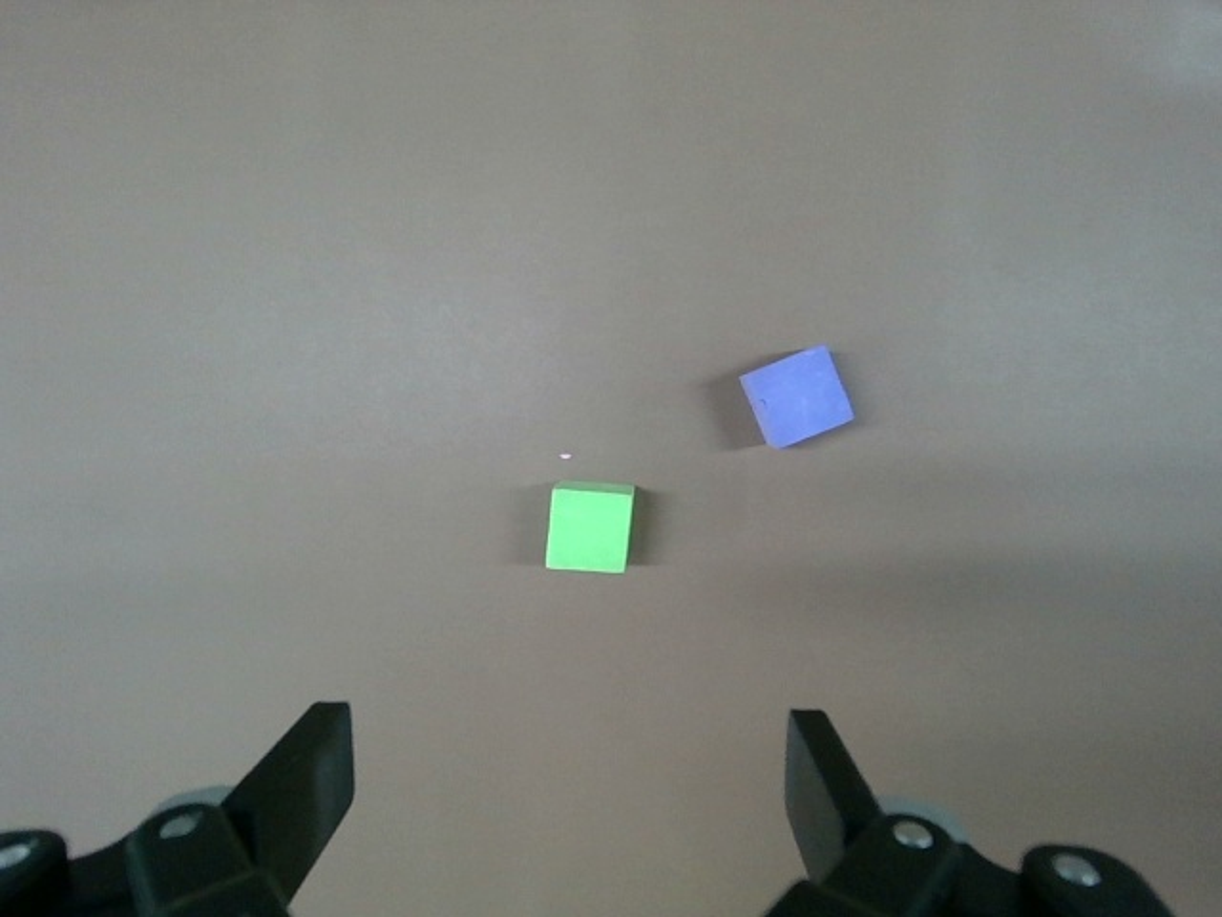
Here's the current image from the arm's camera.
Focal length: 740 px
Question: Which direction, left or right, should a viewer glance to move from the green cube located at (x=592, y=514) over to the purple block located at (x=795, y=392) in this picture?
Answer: right

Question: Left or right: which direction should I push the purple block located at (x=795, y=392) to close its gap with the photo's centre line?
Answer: left

